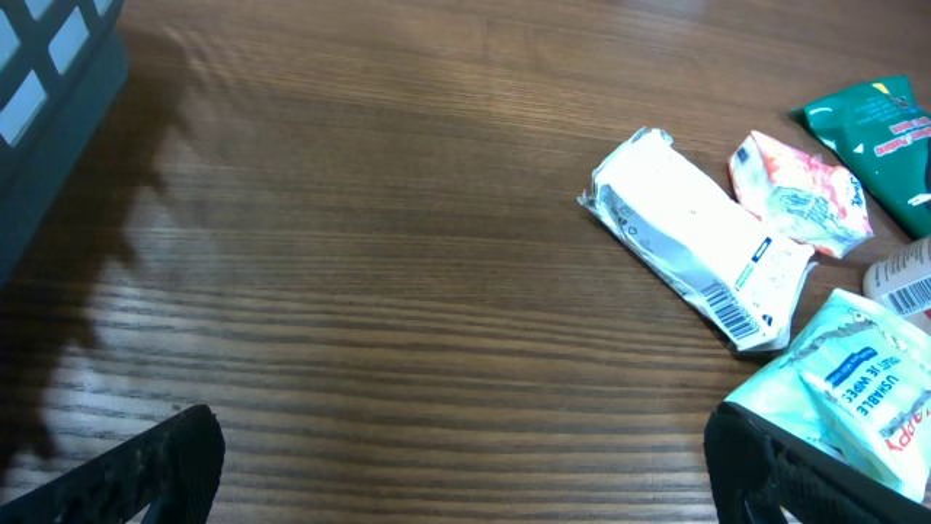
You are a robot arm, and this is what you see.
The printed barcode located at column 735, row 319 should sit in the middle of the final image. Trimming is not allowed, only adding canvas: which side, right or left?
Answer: Right
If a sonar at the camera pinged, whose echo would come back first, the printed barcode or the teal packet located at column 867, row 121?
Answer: The printed barcode
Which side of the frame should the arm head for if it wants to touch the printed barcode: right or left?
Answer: Right
